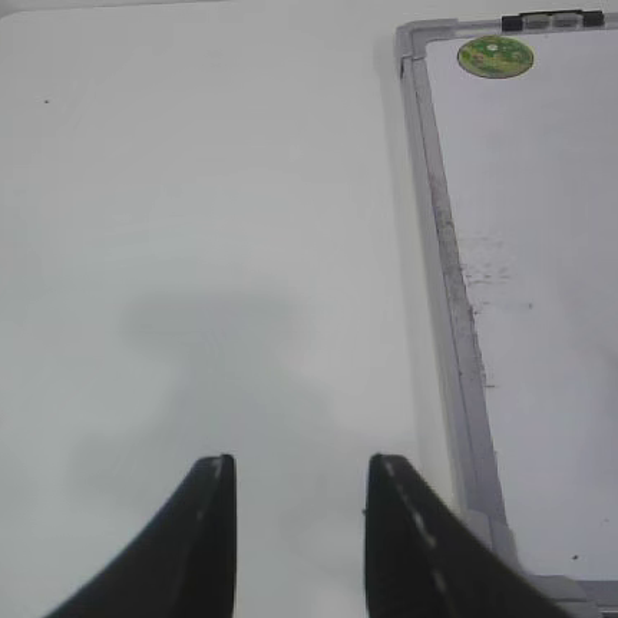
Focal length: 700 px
The board @ (604, 287) lies roughly 32.8cm from the fingertips.
